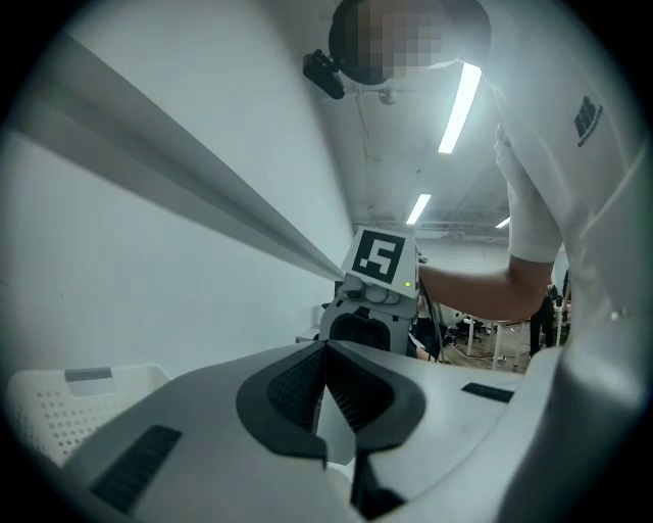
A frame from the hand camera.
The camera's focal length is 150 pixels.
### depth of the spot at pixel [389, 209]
approx. 364.5 cm

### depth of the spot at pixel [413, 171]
approx. 240.5 cm

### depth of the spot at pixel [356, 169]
approx. 235.9 cm

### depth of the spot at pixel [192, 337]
approx. 41.4 cm

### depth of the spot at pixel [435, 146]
approx. 181.8 cm

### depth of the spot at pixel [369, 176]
approx. 265.1 cm

